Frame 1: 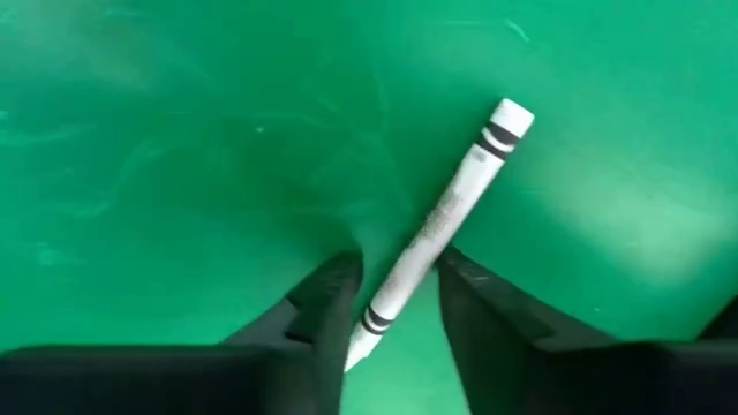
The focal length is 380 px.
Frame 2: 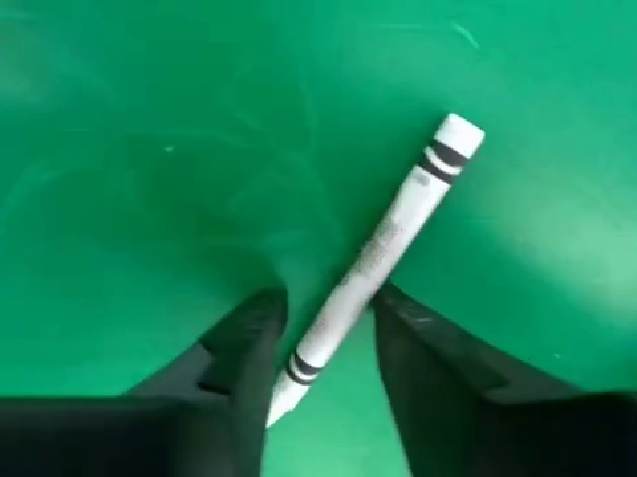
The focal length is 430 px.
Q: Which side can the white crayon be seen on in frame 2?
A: Right.
